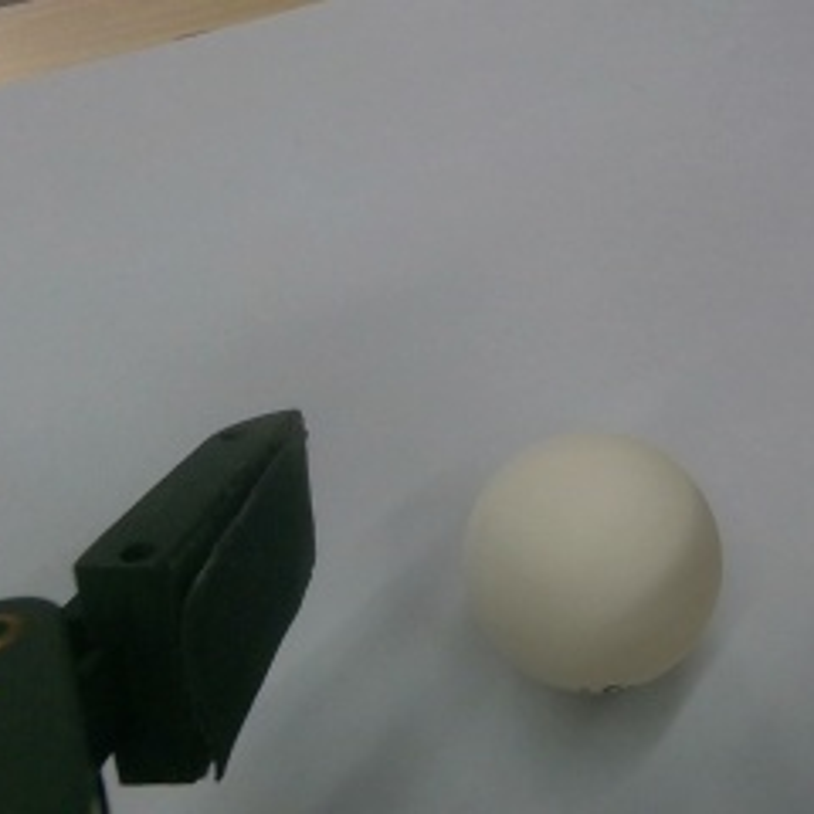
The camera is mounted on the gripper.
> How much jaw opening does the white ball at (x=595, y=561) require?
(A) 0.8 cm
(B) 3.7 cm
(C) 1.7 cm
(B)
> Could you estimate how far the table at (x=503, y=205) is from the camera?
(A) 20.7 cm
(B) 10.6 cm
(A)
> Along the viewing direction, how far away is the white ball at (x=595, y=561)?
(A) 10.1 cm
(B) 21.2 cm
(A)
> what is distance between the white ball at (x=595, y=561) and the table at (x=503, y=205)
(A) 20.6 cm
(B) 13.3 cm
(B)
